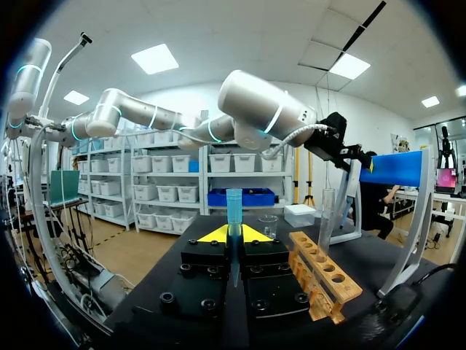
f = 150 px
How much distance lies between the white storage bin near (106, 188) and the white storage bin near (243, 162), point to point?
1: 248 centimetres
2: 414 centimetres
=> 1
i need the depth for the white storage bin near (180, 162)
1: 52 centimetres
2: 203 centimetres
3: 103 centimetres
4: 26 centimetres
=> 2
